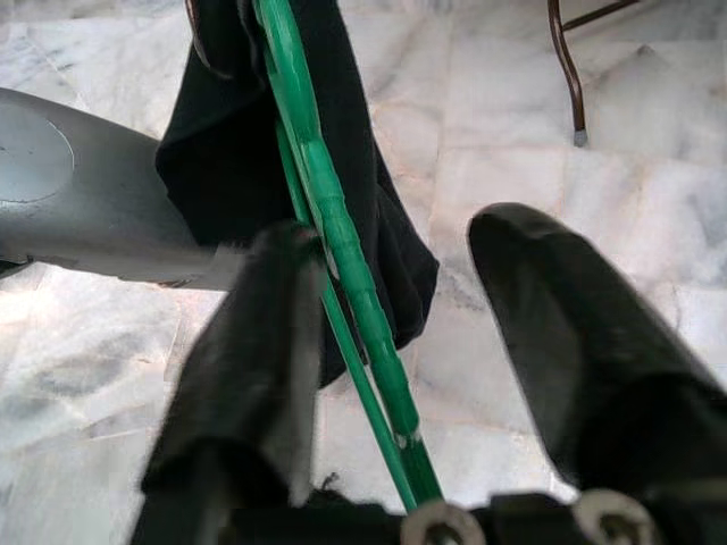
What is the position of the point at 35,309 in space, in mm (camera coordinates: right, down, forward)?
(-664, 82, 918)

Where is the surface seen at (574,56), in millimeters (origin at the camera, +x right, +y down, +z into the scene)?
(457, -464, 995)

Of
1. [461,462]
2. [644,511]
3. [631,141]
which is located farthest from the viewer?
[631,141]

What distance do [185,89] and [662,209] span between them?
3.070ft

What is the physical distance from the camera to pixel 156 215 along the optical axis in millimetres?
245

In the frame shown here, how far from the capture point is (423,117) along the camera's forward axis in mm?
988

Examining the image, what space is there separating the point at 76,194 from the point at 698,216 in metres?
0.980

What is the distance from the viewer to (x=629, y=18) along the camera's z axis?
1017mm

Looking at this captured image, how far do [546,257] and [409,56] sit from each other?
110.0cm

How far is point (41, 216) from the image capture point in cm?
21.3

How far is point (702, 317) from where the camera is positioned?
30.34 inches

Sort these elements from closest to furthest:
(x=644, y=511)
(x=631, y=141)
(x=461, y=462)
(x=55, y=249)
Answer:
(x=644, y=511), (x=55, y=249), (x=461, y=462), (x=631, y=141)

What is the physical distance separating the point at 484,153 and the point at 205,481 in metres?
0.954

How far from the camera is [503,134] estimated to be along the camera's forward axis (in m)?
0.950

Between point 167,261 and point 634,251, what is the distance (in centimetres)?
83.0

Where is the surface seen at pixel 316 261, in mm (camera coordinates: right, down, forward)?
(-9, -1, 86)

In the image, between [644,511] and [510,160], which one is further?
[510,160]

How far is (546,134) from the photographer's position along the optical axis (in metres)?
0.939

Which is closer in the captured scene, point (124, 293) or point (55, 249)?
point (55, 249)

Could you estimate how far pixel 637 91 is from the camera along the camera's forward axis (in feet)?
3.122

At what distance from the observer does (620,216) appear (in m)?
0.859

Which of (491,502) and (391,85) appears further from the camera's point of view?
(391,85)

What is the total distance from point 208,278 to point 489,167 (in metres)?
0.750
